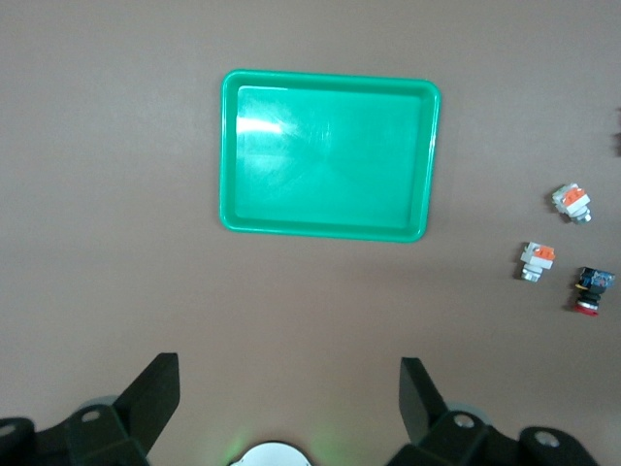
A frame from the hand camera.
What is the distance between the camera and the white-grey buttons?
61.6 cm.
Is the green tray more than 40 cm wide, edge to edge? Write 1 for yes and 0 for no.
0
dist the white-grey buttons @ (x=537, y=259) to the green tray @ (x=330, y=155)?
38.1 cm.
